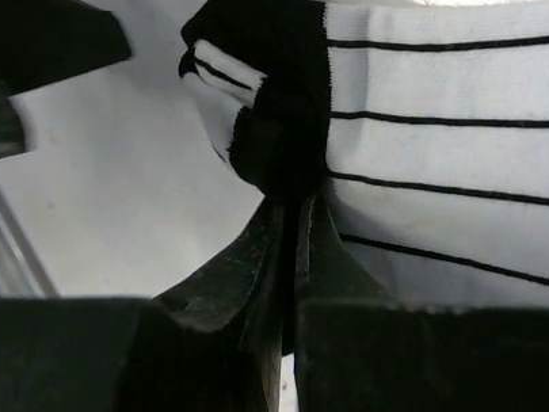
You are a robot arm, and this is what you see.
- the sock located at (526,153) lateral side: right
